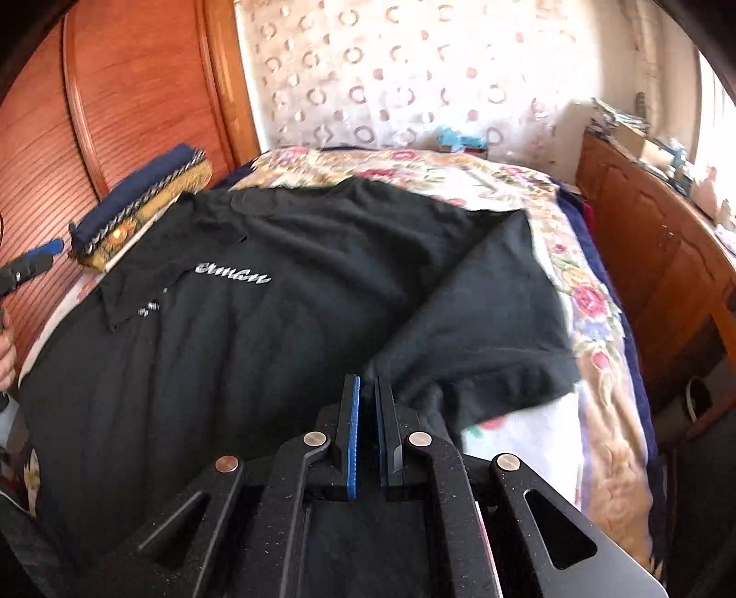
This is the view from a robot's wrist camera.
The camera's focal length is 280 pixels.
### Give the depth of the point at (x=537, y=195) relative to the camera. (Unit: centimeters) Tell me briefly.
The range from the camera to the point at (x=537, y=195) is 82.6 cm.

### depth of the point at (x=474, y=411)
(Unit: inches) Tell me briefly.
The point at (x=474, y=411) lies at roughly 4.5 in from the camera.

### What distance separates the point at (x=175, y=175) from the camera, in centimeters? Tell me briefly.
In this image, the depth of the point at (x=175, y=175) is roughly 37.9 cm.

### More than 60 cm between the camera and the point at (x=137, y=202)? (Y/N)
N

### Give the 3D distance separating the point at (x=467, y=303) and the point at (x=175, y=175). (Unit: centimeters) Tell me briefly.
A string stretched from the point at (x=467, y=303) to the point at (x=175, y=175) would measure 51.5 cm.

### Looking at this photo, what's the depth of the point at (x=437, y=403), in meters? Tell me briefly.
The point at (x=437, y=403) lies at roughly 0.112 m from the camera.

